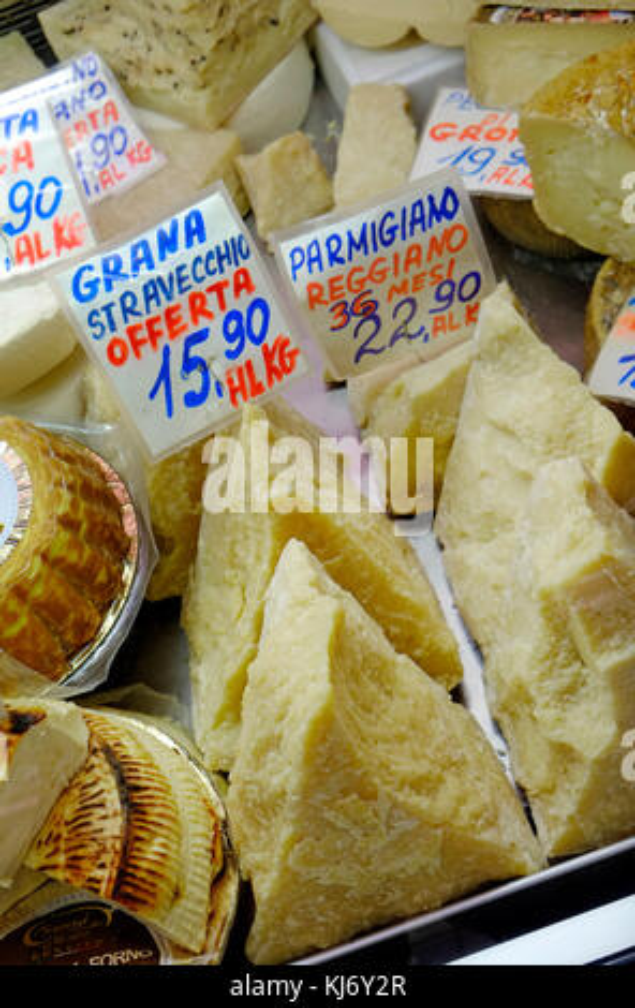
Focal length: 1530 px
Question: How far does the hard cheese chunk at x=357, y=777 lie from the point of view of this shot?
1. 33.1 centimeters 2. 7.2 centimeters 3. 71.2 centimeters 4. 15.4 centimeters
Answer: 3

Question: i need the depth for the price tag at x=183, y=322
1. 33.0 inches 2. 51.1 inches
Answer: 1

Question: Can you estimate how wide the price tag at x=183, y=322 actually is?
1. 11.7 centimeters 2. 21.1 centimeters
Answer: 1

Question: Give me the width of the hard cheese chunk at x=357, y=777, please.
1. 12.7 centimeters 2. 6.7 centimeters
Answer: 1

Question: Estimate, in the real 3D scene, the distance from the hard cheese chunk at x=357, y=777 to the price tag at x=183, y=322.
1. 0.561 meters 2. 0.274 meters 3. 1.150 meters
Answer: 2

